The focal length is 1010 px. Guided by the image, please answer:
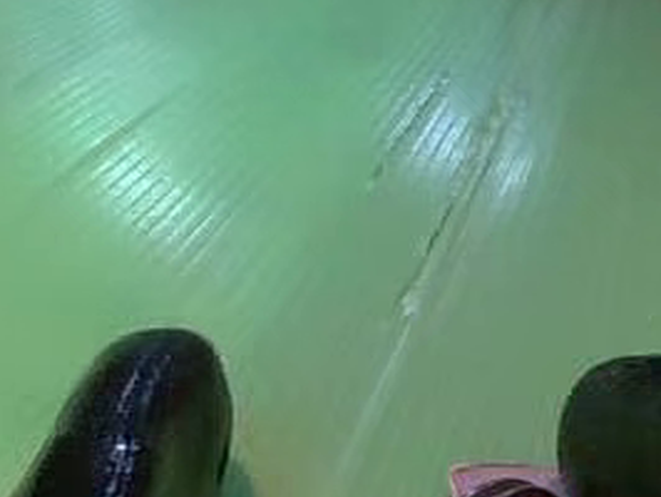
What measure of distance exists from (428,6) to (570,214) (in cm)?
13.6

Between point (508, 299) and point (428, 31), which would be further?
point (428, 31)

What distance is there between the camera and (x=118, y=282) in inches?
6.37

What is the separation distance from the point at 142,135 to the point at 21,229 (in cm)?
4.7

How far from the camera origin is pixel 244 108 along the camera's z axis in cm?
23.2

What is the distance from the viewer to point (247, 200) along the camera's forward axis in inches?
7.67

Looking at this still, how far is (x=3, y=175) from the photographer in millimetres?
186

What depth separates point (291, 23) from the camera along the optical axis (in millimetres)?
290

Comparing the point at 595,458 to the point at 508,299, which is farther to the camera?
the point at 508,299

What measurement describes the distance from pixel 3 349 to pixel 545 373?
0.08m

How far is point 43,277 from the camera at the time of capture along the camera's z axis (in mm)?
159

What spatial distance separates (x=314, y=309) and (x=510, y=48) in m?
0.17

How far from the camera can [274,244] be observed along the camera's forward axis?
0.597 feet

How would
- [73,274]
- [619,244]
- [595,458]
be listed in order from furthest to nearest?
[619,244], [73,274], [595,458]

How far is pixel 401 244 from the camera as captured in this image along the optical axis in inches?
7.52

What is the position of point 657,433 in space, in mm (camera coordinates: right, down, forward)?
(28, 16, 84)

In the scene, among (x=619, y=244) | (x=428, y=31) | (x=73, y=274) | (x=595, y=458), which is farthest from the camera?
(x=428, y=31)

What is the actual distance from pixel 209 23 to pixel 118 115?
70 mm

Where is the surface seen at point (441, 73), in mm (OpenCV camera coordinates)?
(30, -47, 278)

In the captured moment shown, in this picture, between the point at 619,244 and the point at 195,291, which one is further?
the point at 619,244

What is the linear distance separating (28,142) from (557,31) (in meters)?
0.20

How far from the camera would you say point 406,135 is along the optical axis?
237mm

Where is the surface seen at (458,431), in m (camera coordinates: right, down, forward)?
(0.018, 0.026, 0.143)
